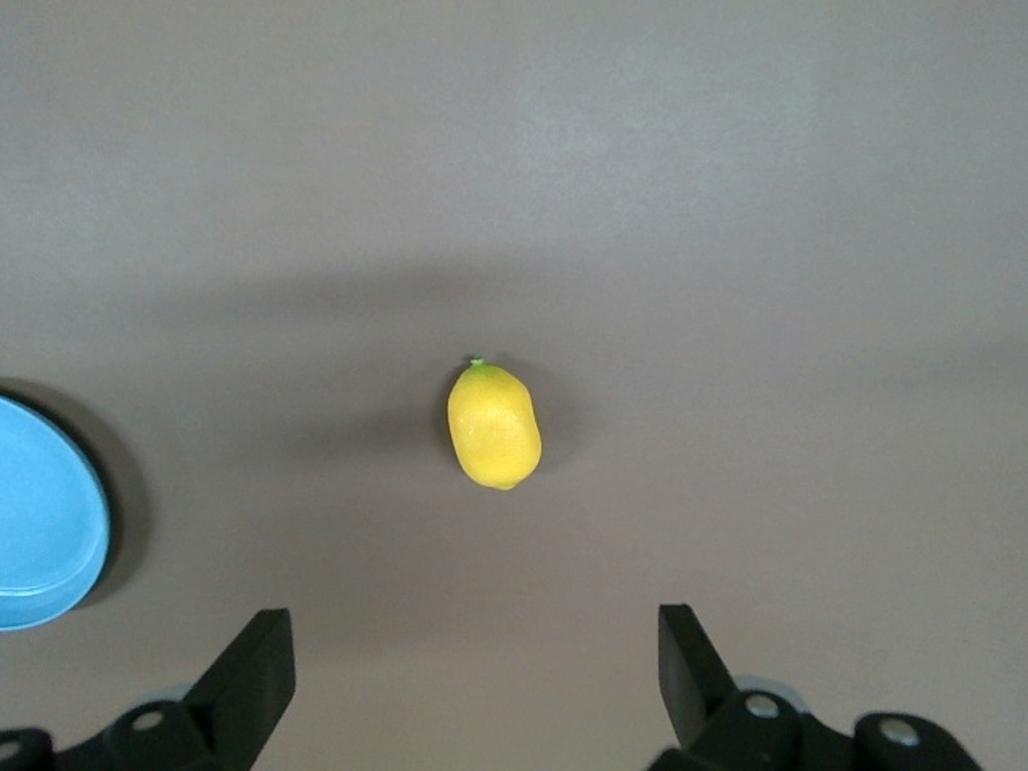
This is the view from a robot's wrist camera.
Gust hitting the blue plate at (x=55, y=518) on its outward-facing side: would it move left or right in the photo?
Right
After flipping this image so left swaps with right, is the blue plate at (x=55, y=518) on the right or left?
Right
